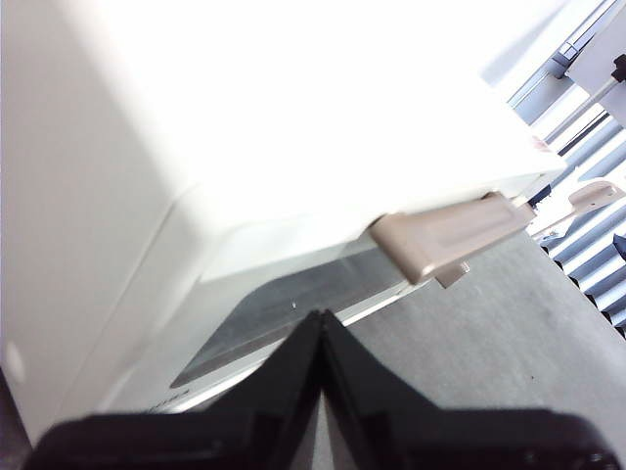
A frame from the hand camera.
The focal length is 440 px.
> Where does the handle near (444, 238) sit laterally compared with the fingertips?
Right by 51 millimeters.
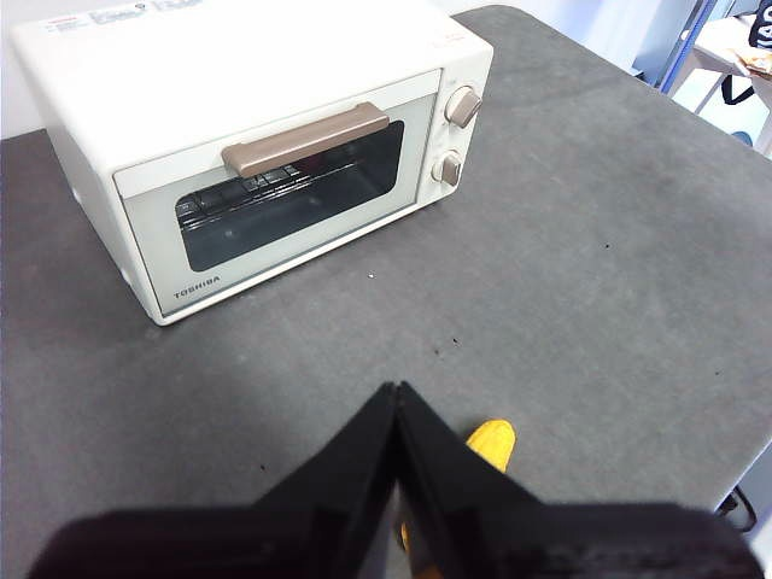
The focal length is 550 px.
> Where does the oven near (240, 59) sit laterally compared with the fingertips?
Left by 127 millimeters.
